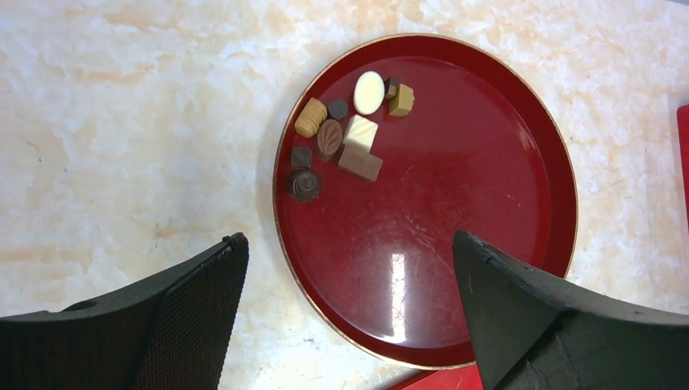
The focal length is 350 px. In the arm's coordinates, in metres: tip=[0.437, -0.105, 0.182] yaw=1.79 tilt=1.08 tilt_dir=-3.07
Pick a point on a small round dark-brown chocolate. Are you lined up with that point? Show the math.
Small round dark-brown chocolate: at (302, 182)
Going straight down, the gripper lands at: (300, 251)
Error right in the image: about -0.003 m
Error up in the image: about 0.056 m
Image right, in the arm's axes = (cos(yaw), sin(yaw)) = (cos(1.79), sin(1.79)) = (-0.217, 0.976)
Image up, in the arm's axes = (-sin(yaw), cos(yaw)) = (-0.976, -0.217)
Move = error right * image right + error up * image up = -0.003 * (-0.217, 0.976) + 0.056 * (-0.976, -0.217) = (-0.054, -0.015) m
Target = tip + move = (0.437, -0.105) + (-0.054, -0.015) = (0.383, -0.120) m
Length of the move = sqrt((-0.054)^2 + (-0.015)^2) = 0.056 m
Lined up (within 0.02 m)? 0.056 >= 0.02, so no
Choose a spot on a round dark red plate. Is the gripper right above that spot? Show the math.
Round dark red plate: at (477, 176)
Going straight down, the gripper lands at: (300, 251)
Error right in the image: about 0.175 m
Error up in the image: about 0.077 m
Image right, in the arm's axes = (cos(yaw), sin(yaw)) = (cos(1.79), sin(1.79)) = (-0.217, 0.976)
Image up, in the arm's axes = (-sin(yaw), cos(yaw)) = (-0.976, -0.217)
Move = error right * image right + error up * image up = 0.175 * (-0.217, 0.976) + 0.077 * (-0.976, -0.217) = (-0.113, 0.154) m
Target = tip + move = (0.437, -0.105) + (-0.113, 0.154) = (0.324, 0.049) m
Length of the move = sqrt((-0.113)^2 + 0.154^2) = 0.191 m
Lined up (within 0.02 m)? 0.191 >= 0.02, so no
